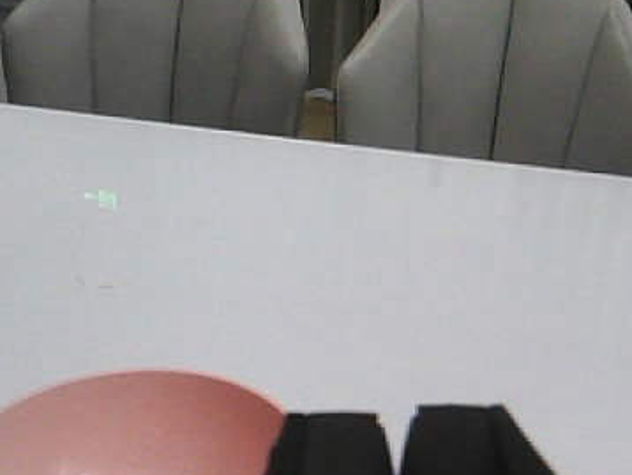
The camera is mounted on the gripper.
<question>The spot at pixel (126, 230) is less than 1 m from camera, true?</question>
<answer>yep</answer>
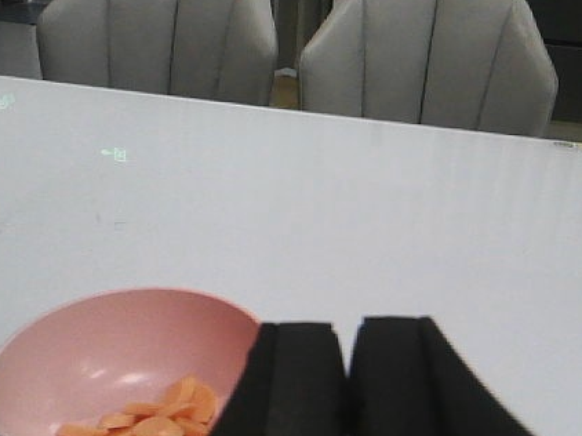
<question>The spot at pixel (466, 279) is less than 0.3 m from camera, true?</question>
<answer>nope</answer>
